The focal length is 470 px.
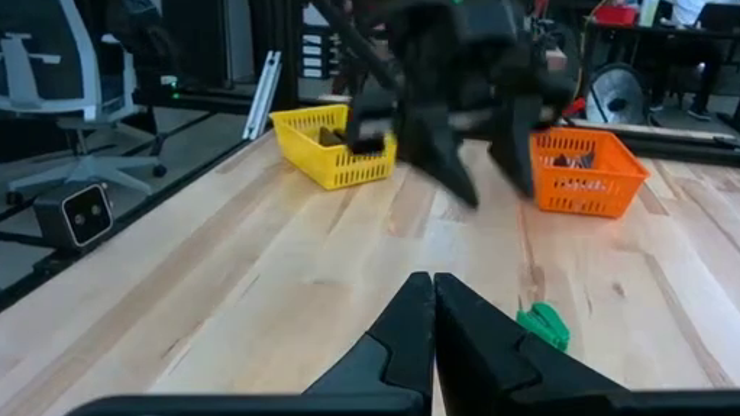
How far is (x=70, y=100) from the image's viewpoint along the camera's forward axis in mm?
2123

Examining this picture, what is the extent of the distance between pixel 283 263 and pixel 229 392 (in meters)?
0.140

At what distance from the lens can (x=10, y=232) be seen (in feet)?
7.728

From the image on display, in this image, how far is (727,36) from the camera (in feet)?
9.883

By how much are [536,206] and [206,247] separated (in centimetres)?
34.3

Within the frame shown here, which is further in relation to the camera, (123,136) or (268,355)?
(123,136)

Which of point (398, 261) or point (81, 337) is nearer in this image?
point (81, 337)

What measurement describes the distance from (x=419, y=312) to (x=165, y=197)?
0.487 meters

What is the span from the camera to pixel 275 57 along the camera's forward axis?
0.745 m

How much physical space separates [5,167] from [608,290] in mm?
3204

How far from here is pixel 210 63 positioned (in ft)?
12.402

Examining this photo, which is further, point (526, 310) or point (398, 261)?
point (398, 261)

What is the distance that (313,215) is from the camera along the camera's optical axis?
0.486 metres

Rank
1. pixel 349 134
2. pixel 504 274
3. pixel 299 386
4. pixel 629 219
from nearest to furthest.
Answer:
1. pixel 299 386
2. pixel 349 134
3. pixel 504 274
4. pixel 629 219

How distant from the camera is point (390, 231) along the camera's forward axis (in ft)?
1.513

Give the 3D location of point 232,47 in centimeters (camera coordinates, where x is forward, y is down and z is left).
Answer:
(380.8, -126.9, 108.1)

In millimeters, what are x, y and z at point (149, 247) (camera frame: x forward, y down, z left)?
(423, 35, 193)

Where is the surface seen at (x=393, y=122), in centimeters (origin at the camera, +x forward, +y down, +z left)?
(34.8, -6.3, -1.8)

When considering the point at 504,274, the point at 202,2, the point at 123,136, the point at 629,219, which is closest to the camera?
the point at 504,274

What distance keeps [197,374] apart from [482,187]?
1.258ft

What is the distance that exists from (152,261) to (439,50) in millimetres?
289

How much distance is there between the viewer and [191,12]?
3553 millimetres

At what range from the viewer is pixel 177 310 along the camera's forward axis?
0.348 meters
